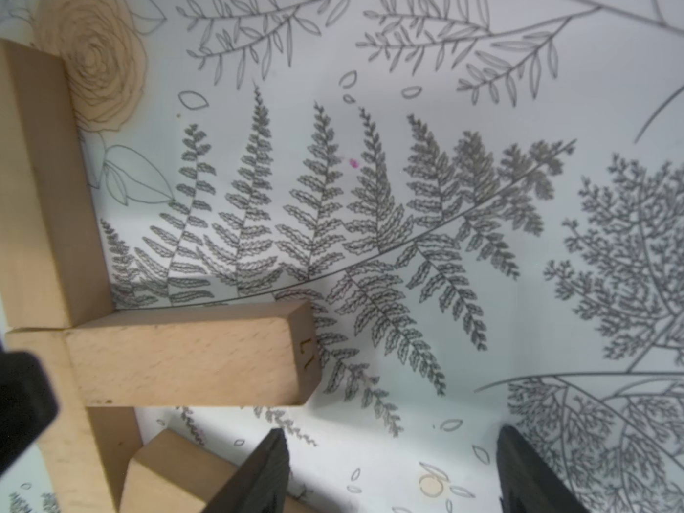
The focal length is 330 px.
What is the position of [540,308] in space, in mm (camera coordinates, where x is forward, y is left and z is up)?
(81, -53, -13)

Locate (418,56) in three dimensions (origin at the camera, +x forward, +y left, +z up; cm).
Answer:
(8.1, -2.0, 4.7)

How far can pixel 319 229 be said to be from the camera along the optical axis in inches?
3.82

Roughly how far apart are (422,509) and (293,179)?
105 millimetres

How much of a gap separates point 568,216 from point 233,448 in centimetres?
12.8

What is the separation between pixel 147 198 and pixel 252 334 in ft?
0.182

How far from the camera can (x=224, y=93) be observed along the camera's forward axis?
0.099 m

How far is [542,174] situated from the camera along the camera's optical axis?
7.6 centimetres

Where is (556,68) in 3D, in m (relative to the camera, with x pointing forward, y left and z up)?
(0.071, -0.051, 0.041)

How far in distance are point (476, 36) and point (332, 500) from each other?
0.137 metres

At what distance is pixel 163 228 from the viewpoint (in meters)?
0.114

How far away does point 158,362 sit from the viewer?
104 millimetres

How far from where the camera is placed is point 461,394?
0.092 m

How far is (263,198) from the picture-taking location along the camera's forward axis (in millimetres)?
101

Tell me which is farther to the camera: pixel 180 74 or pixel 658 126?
pixel 180 74

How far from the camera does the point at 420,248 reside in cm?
8.9

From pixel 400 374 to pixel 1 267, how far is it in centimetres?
12.5

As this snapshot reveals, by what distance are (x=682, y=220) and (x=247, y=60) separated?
0.386ft

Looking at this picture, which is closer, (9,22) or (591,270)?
(591,270)

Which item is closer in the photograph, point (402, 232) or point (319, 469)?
point (402, 232)

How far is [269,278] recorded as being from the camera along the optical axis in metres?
0.105
